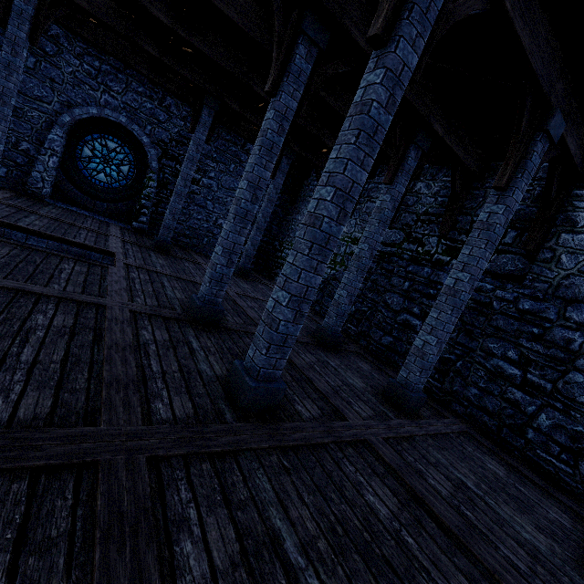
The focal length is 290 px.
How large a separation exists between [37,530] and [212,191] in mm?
13209

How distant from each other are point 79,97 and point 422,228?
1229 cm

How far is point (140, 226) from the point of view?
12.1 m

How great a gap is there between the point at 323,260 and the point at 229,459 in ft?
7.11

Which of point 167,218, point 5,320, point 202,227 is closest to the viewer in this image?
point 5,320

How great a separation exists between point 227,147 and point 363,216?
6.89 meters

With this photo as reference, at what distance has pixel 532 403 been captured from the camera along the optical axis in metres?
5.44

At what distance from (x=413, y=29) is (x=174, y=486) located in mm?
4554

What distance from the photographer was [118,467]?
2084mm

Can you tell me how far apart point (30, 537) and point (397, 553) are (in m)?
2.53

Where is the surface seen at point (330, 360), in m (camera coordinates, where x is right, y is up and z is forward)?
(0.85, -1.50, 6.38)

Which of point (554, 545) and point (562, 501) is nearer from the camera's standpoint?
point (554, 545)

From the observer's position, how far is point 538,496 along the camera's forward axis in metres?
4.27

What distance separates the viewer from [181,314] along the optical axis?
5.36m

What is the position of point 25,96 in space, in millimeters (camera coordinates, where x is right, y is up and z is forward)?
(-8619, 6321, 9430)

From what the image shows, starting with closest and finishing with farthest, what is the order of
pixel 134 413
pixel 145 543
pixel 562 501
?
pixel 145 543, pixel 134 413, pixel 562 501

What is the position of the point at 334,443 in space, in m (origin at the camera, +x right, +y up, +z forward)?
(0.51, -1.81, 3.48)

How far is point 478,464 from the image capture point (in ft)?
14.8

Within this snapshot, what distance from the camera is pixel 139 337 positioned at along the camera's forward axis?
4.04 metres

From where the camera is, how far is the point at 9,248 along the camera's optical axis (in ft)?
16.9

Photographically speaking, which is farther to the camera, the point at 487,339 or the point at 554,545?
the point at 487,339

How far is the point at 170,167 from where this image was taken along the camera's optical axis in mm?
12102

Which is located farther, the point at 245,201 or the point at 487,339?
the point at 487,339
